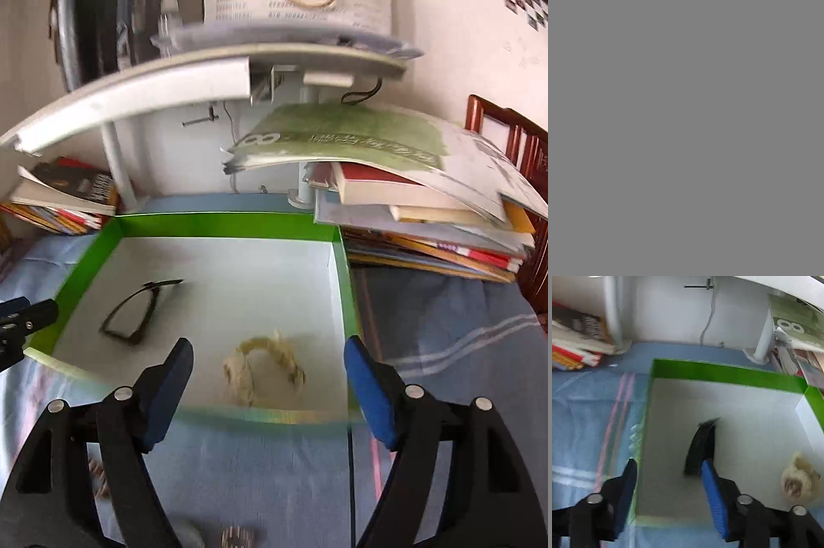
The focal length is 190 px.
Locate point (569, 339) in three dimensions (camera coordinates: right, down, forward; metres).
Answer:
(-0.203, -0.128, 0.268)

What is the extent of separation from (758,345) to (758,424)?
0.743 feet

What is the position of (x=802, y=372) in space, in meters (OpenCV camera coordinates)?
(0.204, -0.069, 0.286)

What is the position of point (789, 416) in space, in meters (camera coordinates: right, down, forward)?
(0.186, 0.008, 0.312)

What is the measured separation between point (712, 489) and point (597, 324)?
40.8 cm

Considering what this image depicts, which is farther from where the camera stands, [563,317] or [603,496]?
[563,317]

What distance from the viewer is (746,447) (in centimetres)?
25.8

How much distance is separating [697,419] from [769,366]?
0.909 ft

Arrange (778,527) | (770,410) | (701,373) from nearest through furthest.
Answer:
(778,527) < (701,373) < (770,410)

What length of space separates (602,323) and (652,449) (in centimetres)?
31.9

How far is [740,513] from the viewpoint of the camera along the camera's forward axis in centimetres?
7.1

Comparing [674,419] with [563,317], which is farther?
[563,317]

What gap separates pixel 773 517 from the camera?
6.9 centimetres

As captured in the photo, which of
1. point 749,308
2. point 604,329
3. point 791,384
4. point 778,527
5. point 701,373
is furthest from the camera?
point 749,308

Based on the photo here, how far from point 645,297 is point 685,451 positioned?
1.150 feet

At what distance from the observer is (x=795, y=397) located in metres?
0.305

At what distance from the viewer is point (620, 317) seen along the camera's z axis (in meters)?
0.343

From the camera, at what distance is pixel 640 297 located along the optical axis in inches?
14.46

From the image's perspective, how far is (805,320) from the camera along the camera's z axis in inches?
9.49

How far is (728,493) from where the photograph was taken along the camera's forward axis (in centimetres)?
8.2

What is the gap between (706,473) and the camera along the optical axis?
107 mm

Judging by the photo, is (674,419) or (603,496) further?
(674,419)

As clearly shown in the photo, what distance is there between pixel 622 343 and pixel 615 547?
15.56 inches
